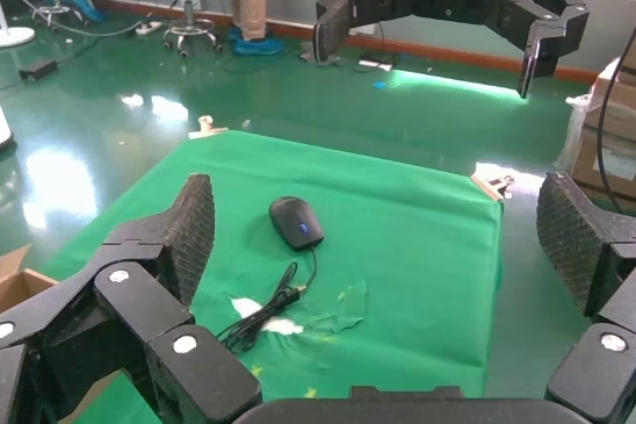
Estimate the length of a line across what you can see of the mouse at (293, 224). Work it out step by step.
Actual span ≈ 5.7 cm
Opposite edges: (279, 233), (313, 212)
Span in pixels = √((313 - 279)² + (233 - 212)²) = 40 px
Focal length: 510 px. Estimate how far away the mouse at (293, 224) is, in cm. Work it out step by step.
Depth = focal length × actual span / span in pixels = 510 × 5.7 / 40 = 72.7 cm
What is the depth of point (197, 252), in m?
0.139
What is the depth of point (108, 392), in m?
0.509
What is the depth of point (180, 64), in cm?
306.0
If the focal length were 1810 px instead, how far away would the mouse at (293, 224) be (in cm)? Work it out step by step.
Depth = focal length × actual span / span in pixels = 1810 × 5.7 / 40 = 257.9 cm
